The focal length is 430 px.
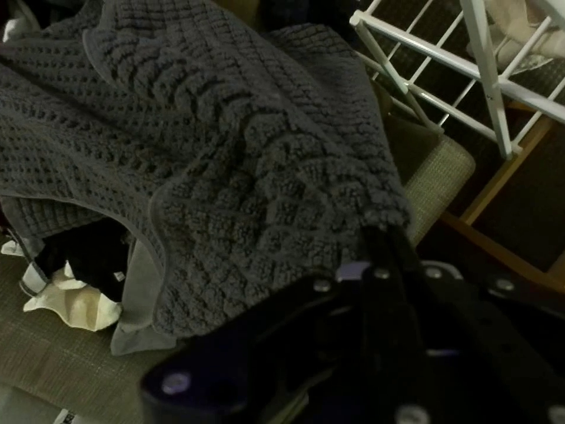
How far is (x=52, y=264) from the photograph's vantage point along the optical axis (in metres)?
0.672

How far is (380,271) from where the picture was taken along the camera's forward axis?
0.425 ft

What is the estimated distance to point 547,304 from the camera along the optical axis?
4.25 inches

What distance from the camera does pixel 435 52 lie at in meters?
0.575

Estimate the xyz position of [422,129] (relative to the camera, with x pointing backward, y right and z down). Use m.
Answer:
(-0.809, 0.268, -0.158)

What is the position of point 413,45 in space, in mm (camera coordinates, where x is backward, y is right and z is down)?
(-598, 184, -235)

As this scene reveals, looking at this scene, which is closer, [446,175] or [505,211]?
[446,175]

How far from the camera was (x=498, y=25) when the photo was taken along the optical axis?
83.9 centimetres

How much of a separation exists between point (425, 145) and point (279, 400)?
72.1 cm

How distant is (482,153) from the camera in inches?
52.36

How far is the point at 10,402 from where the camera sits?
0.787 meters

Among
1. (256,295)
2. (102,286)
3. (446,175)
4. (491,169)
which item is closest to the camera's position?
(256,295)

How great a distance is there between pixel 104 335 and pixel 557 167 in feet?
4.696

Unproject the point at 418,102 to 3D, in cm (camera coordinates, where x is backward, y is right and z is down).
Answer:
(-97.3, 31.2, -25.0)

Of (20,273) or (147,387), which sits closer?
(147,387)

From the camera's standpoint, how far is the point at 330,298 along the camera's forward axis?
0.116 meters

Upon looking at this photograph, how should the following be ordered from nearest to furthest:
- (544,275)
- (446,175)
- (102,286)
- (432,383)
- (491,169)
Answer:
(432,383)
(102,286)
(446,175)
(544,275)
(491,169)

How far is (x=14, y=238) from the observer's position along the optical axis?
2.215ft

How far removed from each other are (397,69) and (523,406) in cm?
133.7

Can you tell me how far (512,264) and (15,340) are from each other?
1.032 meters

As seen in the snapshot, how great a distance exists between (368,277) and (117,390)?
0.674 metres

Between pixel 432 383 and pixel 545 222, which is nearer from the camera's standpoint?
pixel 432 383

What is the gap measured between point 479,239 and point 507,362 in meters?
1.219
